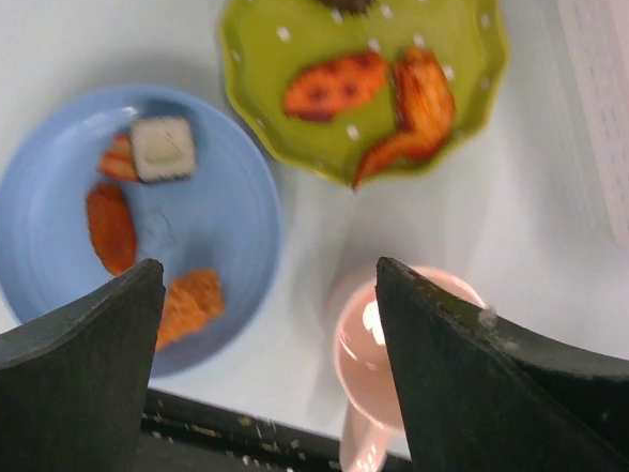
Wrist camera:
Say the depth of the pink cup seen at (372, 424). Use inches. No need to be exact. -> Approximately 10 inches.
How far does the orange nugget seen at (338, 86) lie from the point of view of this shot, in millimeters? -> Looks like 303 millimeters.
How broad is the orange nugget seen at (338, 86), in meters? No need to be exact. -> Probably around 0.03 meters.
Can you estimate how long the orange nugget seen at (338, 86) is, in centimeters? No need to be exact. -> It's 7 centimeters long.
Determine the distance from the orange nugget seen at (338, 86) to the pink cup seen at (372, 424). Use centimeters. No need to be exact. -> My estimate is 21 centimeters.
